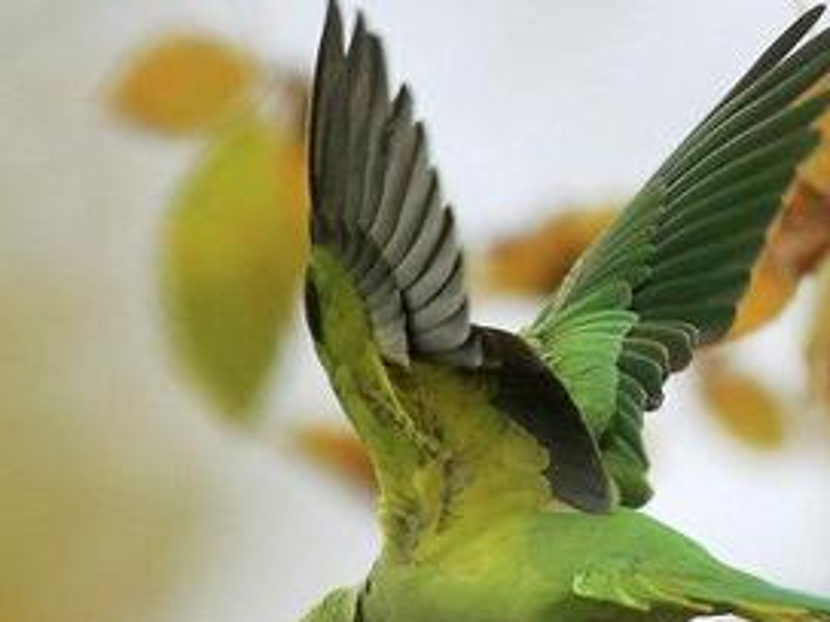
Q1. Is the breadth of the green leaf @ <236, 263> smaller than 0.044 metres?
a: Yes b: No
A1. b: No

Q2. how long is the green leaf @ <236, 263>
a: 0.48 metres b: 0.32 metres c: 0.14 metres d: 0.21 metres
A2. c: 0.14 metres

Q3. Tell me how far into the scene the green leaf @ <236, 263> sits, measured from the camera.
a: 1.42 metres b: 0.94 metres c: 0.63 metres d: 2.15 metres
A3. d: 2.15 metres

